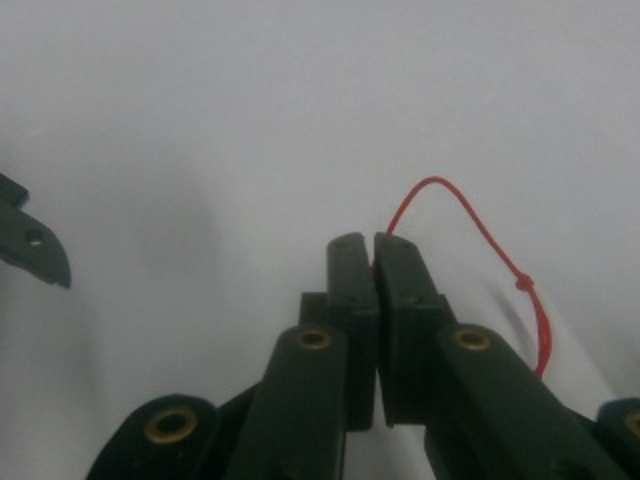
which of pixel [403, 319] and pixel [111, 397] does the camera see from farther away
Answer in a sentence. Pixel [111, 397] is the more distant one.
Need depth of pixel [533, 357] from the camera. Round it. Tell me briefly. About 5 in from the camera.
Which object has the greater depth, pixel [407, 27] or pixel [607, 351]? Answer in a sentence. Pixel [407, 27] is further away.
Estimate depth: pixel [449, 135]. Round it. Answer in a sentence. It's roughly 6 in from the lens.
